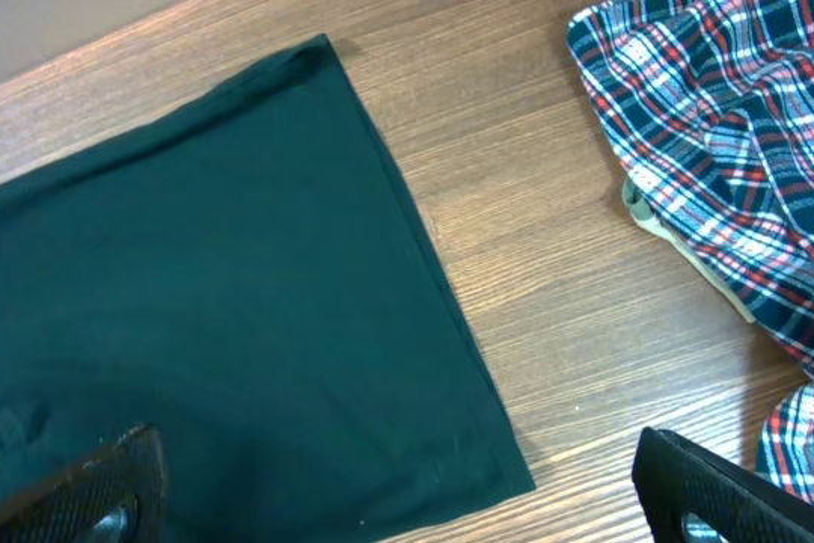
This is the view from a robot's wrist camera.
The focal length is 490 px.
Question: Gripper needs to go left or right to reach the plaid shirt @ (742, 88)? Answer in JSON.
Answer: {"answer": "right"}

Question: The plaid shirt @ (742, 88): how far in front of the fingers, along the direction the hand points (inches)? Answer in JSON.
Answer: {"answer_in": 12.4}

